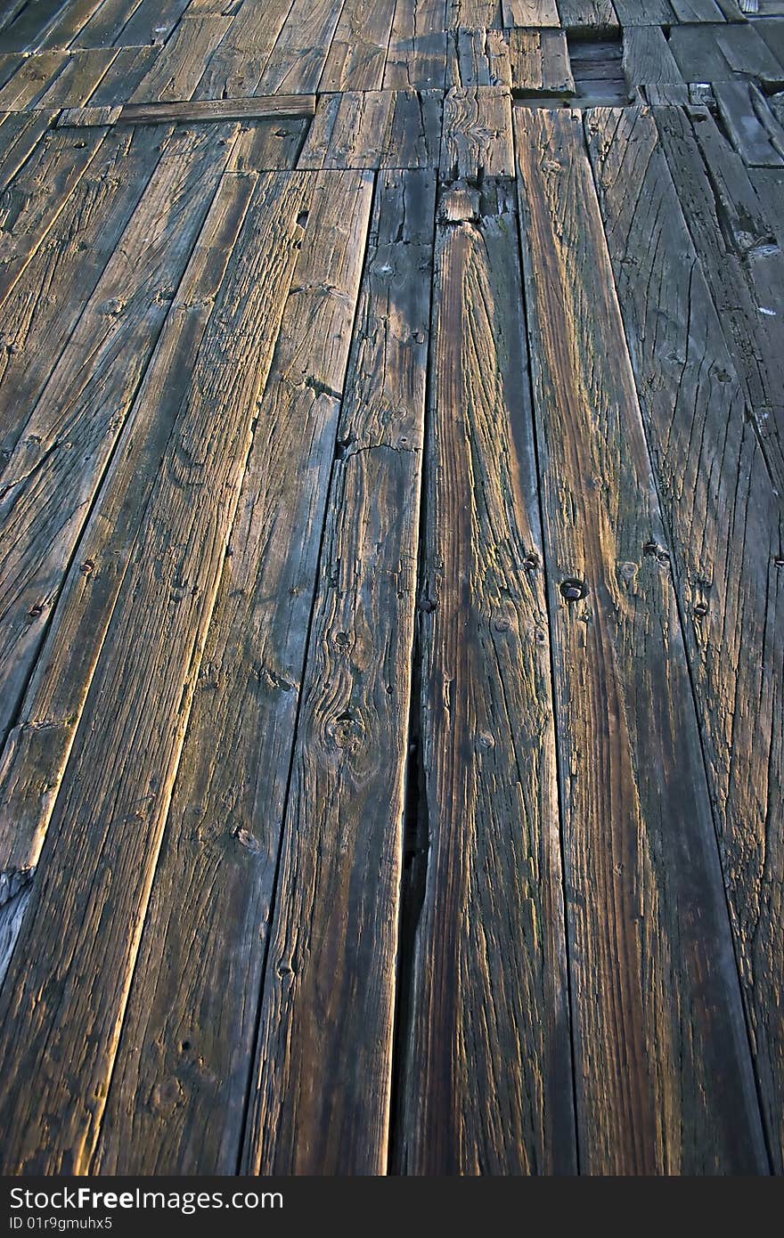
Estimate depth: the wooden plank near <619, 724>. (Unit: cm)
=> The distance from the camera to the wooden plank near <619, 724> is 214.8 cm.
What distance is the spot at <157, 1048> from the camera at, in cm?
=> The depth of the spot at <157, 1048> is 190.1 cm.
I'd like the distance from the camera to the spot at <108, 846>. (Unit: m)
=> The z-distance from the camera to the spot at <108, 846> is 2.074 m.
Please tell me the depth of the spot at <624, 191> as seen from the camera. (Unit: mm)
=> The camera sees the spot at <624, 191> at a depth of 3047 mm.
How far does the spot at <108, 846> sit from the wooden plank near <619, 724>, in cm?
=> The actual distance between the wooden plank near <619, 724> and the spot at <108, 846> is close to 79.4 cm.
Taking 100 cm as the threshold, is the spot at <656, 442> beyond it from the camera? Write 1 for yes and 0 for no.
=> 1
